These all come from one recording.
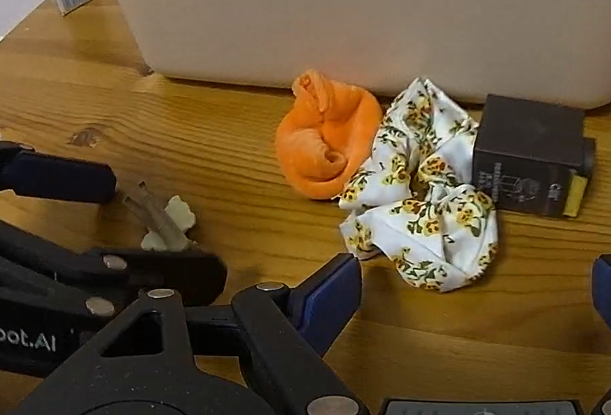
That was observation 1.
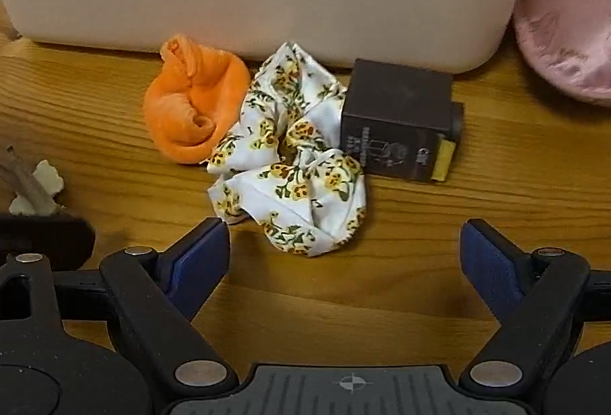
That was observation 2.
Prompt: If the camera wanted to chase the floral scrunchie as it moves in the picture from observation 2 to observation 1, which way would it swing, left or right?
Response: right

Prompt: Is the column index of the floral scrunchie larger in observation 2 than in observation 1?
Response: no

